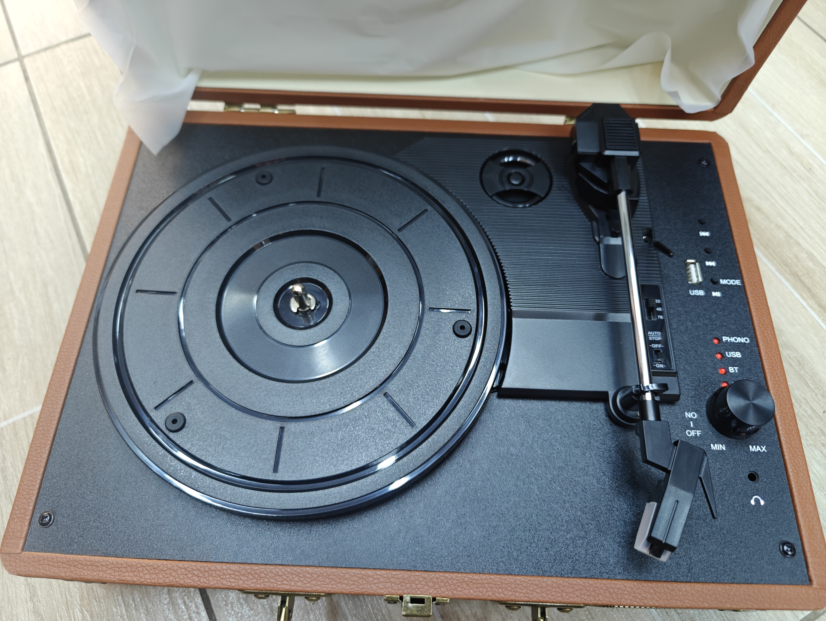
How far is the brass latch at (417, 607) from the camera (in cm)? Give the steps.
Edges: (384, 600), (449, 601)
True size ≈ 2.8 cm
Size in pixels = √((449 - 384)² + (601 - 600)²) = 65 px
Focal length ≈ 570 px
Distance from the camera = focal length × true size / size in pixels = 570 × 2.8 / 65 = 24.6 cm
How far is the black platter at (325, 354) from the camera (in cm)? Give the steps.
Edges: (94, 332), (504, 332)
True size ≈ 20.3 cm
Size in pixels = 504 - 94 = 410 px
Distance from the camera = focal length × true size / size in pixels = 570 × 20.3 / 410 = 28.2 cm
